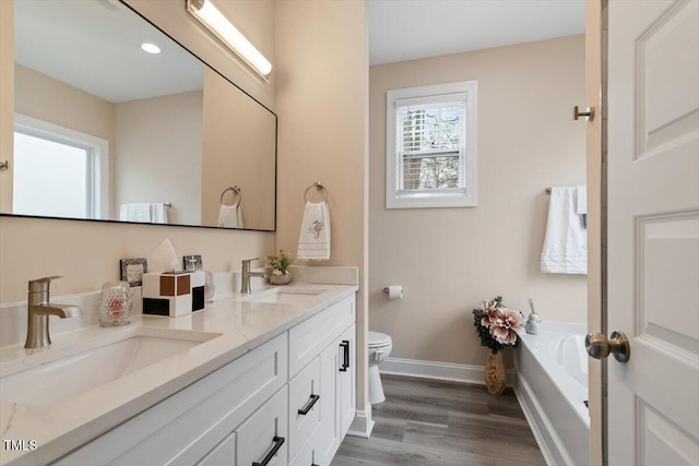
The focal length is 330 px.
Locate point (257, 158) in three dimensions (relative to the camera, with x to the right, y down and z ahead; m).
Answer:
(-0.52, -0.42, 1.87)

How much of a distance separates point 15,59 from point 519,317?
2823 millimetres

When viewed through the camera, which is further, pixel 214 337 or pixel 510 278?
pixel 510 278

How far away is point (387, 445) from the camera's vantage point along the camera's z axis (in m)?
1.81

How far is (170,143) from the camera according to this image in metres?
1.30

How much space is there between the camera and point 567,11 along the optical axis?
7.33 ft

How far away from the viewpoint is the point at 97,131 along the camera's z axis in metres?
1.05

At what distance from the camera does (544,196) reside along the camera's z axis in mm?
2512

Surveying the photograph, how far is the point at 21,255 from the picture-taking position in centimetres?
85

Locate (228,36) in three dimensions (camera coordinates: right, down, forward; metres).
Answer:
(-0.58, -0.95, 1.59)

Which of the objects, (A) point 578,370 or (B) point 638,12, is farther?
(A) point 578,370

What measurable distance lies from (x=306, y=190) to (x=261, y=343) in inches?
49.6

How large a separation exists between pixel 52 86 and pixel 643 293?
5.18 feet

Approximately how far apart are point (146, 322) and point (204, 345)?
1.25 ft

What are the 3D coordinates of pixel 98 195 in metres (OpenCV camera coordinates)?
(-0.79, -0.12, 1.04)

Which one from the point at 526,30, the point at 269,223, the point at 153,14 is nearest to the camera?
the point at 153,14

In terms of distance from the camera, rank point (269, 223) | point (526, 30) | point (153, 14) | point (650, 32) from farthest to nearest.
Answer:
point (526, 30) → point (269, 223) → point (153, 14) → point (650, 32)

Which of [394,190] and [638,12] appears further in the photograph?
[394,190]

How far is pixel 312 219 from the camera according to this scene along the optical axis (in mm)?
1924

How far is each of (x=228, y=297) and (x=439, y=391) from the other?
1.80 meters

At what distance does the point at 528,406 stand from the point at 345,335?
4.51ft

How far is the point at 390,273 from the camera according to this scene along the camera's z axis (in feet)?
9.30

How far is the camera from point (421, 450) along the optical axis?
69.9 inches
